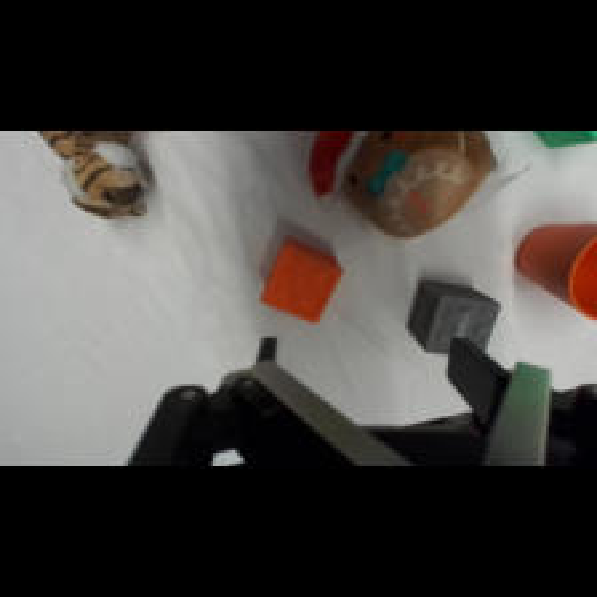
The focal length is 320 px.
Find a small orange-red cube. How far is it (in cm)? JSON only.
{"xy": [302, 278], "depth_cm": 28.0}
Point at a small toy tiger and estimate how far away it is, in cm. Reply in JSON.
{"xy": [105, 179], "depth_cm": 24.8}
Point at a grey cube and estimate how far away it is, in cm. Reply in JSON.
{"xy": [443, 313], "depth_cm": 29.1}
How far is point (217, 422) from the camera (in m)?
0.100
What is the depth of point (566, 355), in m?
0.358
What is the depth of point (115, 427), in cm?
38.6
